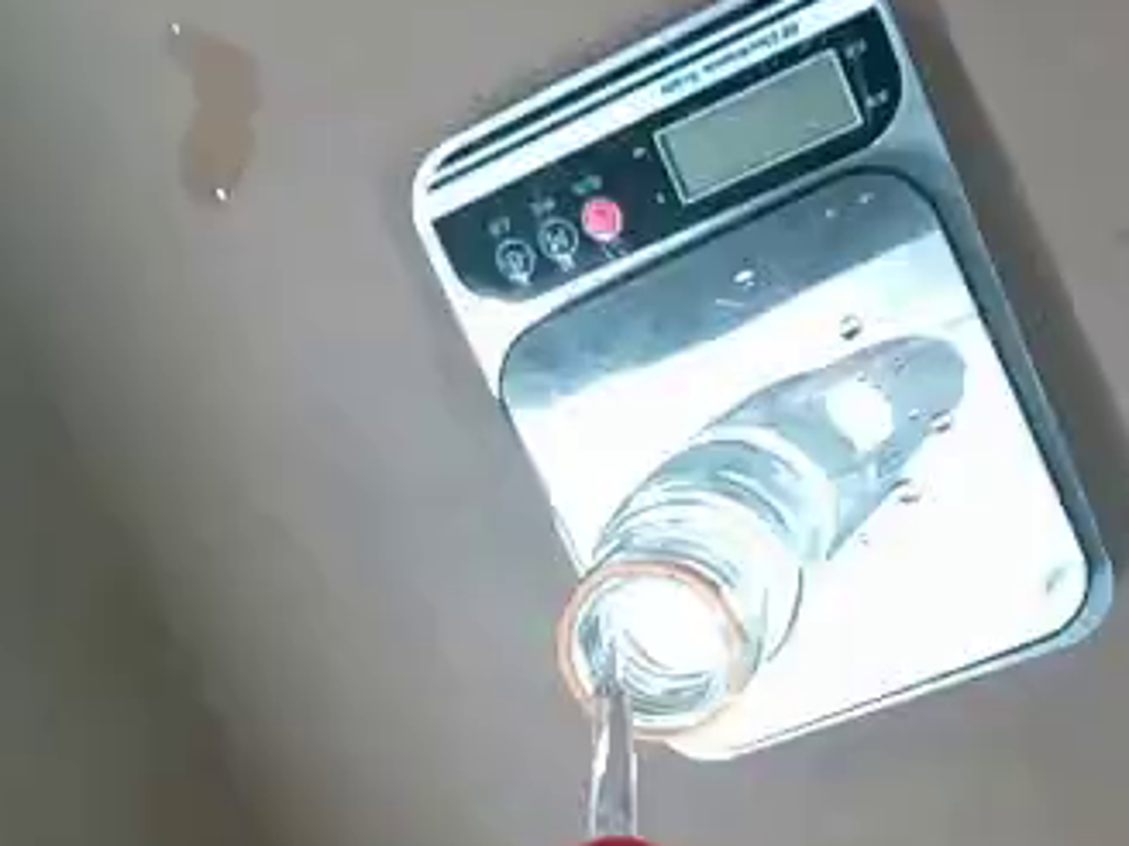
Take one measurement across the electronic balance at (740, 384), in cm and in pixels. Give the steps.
True span ≈ 14.1 cm
Edges: (536, 470), (996, 278)
Span in the image = sqrt((996 - 536)^2 + (470 - 278)^2) = 498 px
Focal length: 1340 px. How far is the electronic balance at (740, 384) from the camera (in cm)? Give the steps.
Depth = focal length * true span / span in the image = 1340 * 14.1 / 498 = 37.9 cm
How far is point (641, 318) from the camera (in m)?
0.377
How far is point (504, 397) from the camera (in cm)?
39.0
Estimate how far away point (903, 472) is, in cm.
37.3
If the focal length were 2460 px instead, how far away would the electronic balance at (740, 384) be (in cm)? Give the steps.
Depth = focal length * true span / span in the image = 2460 * 14.1 / 498 = 69.7 cm
